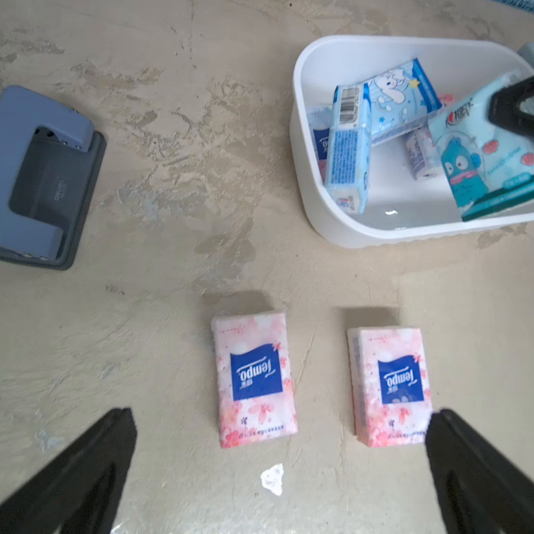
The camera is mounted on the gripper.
1. When the gripper slides sideways to push the light blue barcode packet seen at [346, 183], which side of the gripper trails, right or left, from the camera's view?
left
2. If the light blue barcode packet seen at [346, 183] and the pink packet seen at [256, 399] were both pushed rightward across the camera's view, which of the light blue barcode packet seen at [346, 183] or the pink packet seen at [256, 399] would be in the lead?
the light blue barcode packet
3. Which of the pink packet seen at [256, 399] or the light blue barcode packet seen at [346, 183] has the larger y coordinate if y increases downward in the image?
the pink packet
